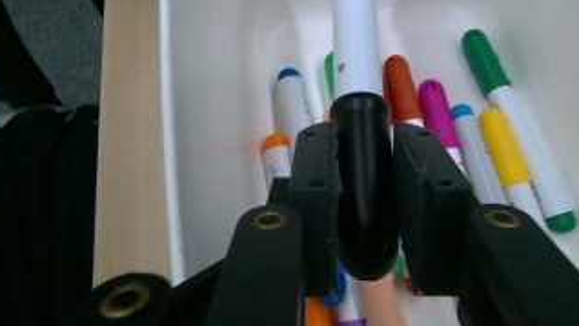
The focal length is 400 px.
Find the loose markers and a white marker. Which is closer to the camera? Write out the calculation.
Loose markers: pixel (501, 135), depth ~ 22.1 cm
White marker: pixel (352, 19), depth ~ 12.8 cm
Depths: 12.8 < 22.1
Closer to the camera: white marker
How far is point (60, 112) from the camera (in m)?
0.345
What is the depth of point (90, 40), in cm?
97.7
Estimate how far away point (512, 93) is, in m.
0.236
